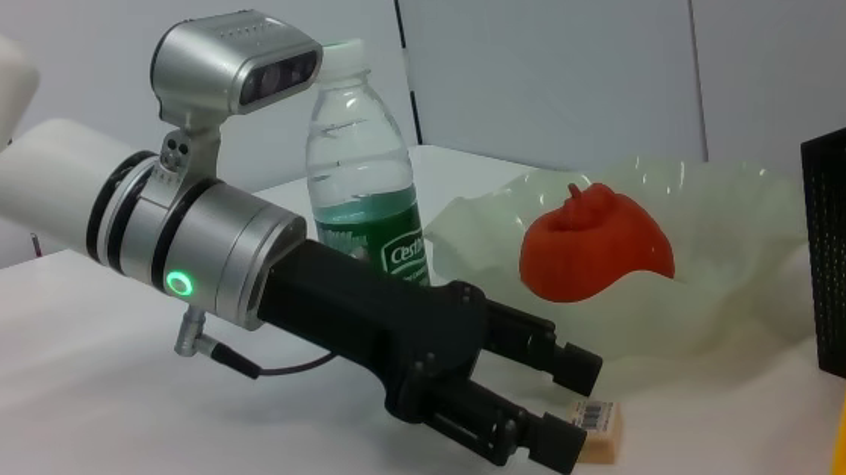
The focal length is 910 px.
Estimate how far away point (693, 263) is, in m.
0.555
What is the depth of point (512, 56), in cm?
84.5
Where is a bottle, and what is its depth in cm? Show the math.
Position in the image: (360, 165)
Edges: (307, 175), (408, 159)
Span in pixels = sqrt((408 - 307)^2 + (175 - 159)^2) = 102 px
Physical span: about 5.7 cm
Distance from the camera = focal length * physical span / span in pixels = 910 * 5.7 / 102 = 50.9 cm
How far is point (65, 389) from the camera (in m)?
0.550
